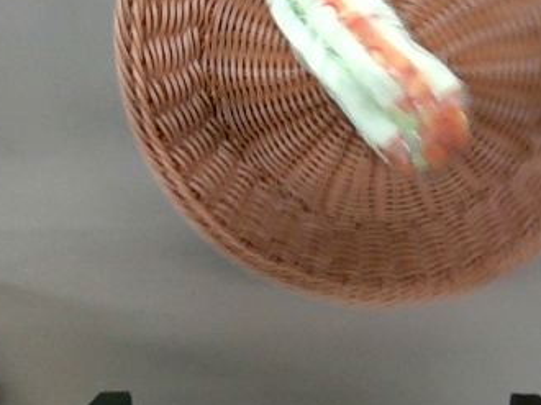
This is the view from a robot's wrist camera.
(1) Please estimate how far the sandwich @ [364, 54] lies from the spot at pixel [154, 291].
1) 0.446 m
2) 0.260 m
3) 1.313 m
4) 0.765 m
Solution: 2
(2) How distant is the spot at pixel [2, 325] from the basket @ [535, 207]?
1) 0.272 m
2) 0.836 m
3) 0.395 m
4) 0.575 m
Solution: 3
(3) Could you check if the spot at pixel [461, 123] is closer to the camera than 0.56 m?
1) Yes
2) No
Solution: 1
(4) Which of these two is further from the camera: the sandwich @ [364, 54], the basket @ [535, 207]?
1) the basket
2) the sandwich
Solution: 1
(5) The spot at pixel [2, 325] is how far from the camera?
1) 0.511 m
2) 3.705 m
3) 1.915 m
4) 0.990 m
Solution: 1
